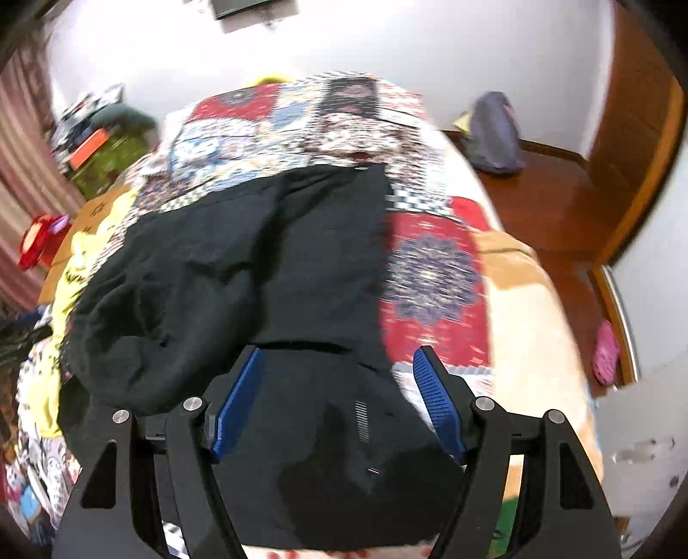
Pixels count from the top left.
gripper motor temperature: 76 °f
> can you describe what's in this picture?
a gripper with blue pads is held over a bed with a patterned patchwork cover and a black garment spread on it, in a room with pale walls and a reddish-brown floor.
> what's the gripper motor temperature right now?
the gripper motor is at 76 °f.
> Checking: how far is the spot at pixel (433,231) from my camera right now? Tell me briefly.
Roughly 12.1 inches.
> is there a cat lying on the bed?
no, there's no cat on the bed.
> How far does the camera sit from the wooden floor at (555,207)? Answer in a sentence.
That's 39.1 inches.
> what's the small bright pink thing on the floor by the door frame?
it looks like a pink shoe or slipper.
